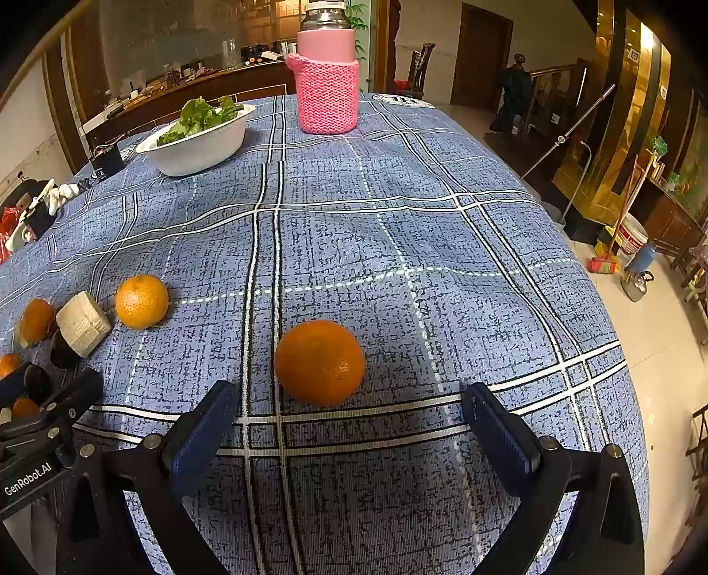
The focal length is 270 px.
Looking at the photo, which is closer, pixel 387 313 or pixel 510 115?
pixel 387 313

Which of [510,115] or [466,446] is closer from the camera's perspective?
[466,446]

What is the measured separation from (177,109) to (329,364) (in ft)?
4.168

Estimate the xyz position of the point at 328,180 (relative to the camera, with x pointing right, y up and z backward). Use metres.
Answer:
(-0.018, 0.106, -0.214)

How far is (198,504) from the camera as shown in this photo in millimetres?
78

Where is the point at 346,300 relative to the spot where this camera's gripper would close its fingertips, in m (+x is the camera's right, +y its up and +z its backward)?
(-0.003, 0.039, -0.011)

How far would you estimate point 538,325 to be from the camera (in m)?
0.120

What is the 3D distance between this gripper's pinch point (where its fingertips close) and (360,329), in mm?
25

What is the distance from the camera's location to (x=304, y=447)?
98 mm

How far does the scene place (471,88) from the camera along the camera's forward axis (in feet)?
9.505

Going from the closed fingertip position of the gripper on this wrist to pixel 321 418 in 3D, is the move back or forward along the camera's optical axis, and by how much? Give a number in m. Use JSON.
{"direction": "back", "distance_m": 0.024}

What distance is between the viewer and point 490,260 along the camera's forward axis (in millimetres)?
157

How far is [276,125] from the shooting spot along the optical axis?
31.8 cm

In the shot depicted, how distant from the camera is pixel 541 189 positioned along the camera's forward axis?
1.519 meters

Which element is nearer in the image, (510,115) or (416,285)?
(416,285)

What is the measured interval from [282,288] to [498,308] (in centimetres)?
11.7

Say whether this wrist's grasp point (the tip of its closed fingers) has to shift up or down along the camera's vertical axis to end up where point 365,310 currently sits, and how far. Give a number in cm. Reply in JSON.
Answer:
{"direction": "up", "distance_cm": 3.3}

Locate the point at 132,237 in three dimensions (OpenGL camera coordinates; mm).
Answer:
(-195, 60, -180)

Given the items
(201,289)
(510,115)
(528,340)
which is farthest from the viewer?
(510,115)

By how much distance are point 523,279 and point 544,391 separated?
74 millimetres

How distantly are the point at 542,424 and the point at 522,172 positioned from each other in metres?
2.297

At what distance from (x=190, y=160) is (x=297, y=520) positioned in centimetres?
30.8

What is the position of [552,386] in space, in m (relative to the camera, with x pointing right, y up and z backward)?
(0.099, -0.040, -0.101)

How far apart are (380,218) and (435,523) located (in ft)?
0.592

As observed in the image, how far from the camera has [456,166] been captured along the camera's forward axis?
233mm

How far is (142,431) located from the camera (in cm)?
9.3

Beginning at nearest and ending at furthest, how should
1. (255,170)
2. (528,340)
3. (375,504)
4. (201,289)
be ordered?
(375,504) < (528,340) < (201,289) < (255,170)
